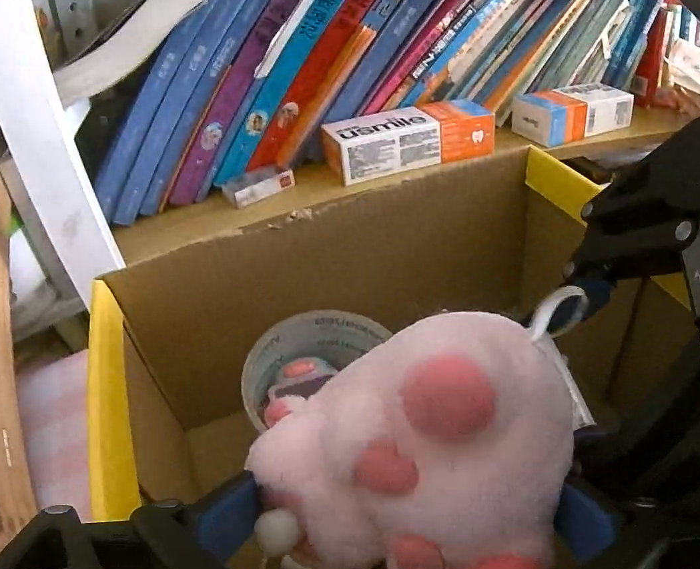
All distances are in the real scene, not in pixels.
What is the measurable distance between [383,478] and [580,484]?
0.168 ft

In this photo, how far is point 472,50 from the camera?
435 mm

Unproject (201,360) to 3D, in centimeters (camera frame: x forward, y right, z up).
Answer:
(25.5, -7.9, -3.8)

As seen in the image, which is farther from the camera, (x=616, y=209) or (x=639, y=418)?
(x=616, y=209)

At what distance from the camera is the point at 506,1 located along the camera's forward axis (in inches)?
16.32

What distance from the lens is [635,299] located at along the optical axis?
21.1 centimetres

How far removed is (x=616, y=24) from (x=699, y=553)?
586mm

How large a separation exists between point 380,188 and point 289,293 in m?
0.07

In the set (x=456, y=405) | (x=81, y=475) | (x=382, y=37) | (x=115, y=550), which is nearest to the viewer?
(x=115, y=550)

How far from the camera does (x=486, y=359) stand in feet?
0.36

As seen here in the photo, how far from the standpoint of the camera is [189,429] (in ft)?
0.91

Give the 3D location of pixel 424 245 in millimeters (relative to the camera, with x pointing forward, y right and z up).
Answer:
(268, 40, 21)

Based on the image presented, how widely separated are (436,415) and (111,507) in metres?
0.10

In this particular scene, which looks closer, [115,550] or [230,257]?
[115,550]

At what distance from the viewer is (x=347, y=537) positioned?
0.382 feet

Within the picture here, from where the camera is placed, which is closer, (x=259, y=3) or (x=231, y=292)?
(x=231, y=292)

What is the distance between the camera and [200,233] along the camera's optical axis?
0.39m

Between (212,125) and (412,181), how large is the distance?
0.23 metres

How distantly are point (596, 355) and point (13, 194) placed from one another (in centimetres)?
44.4

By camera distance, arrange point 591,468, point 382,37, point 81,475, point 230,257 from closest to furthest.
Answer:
point 591,468, point 230,257, point 81,475, point 382,37

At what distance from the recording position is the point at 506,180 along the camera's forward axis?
263 millimetres

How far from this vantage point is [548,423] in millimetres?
110

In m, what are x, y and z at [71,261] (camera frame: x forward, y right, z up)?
(0.320, -0.201, 0.022)
